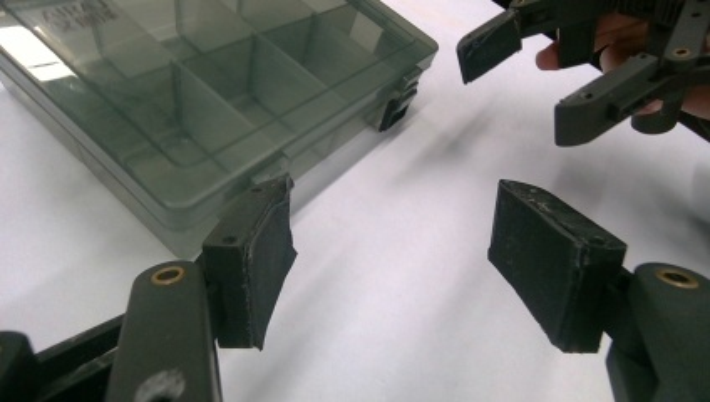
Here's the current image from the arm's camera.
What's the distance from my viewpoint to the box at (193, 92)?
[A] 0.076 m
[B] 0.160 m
B
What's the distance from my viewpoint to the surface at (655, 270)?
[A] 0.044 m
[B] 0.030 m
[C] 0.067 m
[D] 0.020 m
C
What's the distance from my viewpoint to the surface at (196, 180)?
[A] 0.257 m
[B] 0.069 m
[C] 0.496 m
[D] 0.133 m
D
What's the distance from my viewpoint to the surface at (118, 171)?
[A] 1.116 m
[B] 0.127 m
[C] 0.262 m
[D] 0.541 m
B
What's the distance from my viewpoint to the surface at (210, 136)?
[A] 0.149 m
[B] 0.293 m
A
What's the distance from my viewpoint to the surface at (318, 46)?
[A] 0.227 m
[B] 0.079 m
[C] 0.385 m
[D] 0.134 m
A
